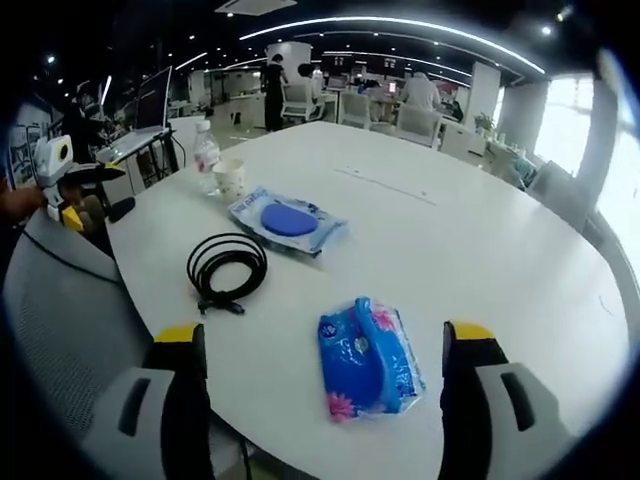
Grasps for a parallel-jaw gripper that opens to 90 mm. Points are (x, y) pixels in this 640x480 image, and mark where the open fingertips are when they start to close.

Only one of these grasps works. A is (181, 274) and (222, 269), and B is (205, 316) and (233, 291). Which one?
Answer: A

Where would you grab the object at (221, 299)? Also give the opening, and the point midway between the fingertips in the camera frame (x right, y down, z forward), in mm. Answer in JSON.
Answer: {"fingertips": [[189, 296], [217, 275]], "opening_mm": 53, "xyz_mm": [-165, 70, 253]}

